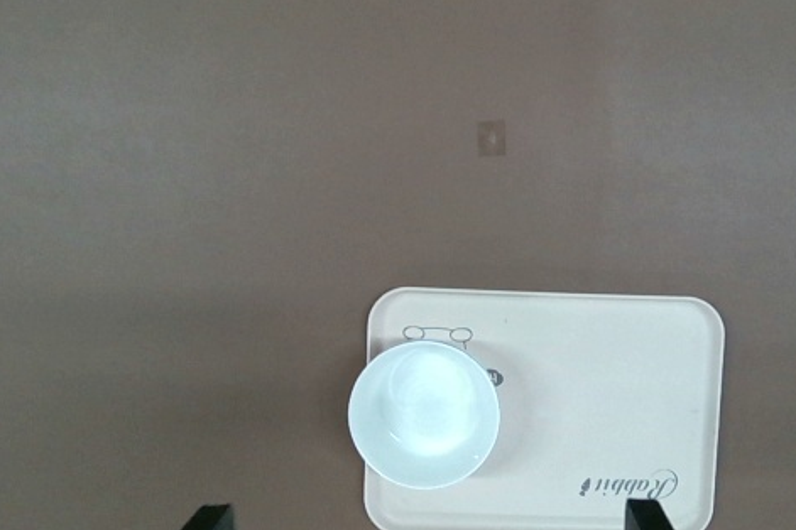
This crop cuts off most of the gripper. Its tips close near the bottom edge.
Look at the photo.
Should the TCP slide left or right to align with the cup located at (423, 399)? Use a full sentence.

With respect to the fingers, the cup located at (423, 399) is located on the left.

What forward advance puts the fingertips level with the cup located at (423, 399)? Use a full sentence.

Ignoring sideways offset, the cup located at (423, 399) is ahead of the fingertips along the approach axis by 384 millimeters.

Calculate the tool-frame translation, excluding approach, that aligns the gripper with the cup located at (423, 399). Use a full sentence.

The in-plane displacement from the gripper axis to the cup located at (423, 399) amounts to 34 millimeters left and 83 millimeters down.

